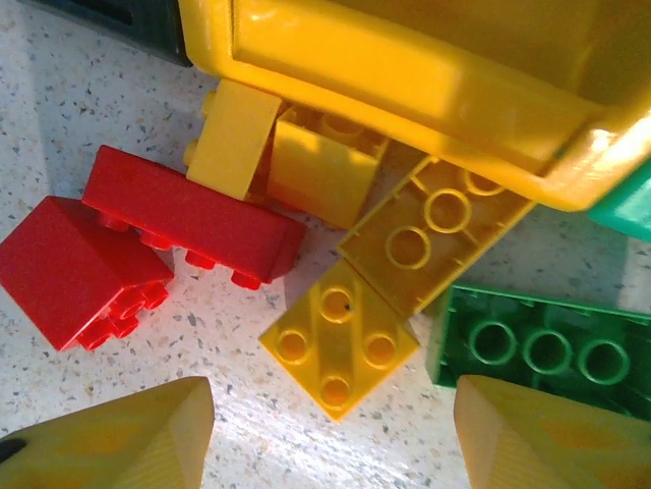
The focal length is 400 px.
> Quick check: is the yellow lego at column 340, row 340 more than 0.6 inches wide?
Yes.
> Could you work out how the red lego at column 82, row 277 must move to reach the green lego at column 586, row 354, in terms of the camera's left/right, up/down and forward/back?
Right 6 inches, down 1 inch, back 0 inches.
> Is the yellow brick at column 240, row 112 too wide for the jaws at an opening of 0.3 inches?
Yes.
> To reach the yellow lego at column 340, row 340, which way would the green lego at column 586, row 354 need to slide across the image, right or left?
Left.
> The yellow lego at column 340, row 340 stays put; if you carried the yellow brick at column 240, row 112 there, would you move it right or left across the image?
Right.
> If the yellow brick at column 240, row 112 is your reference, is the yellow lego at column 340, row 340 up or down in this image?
Down.
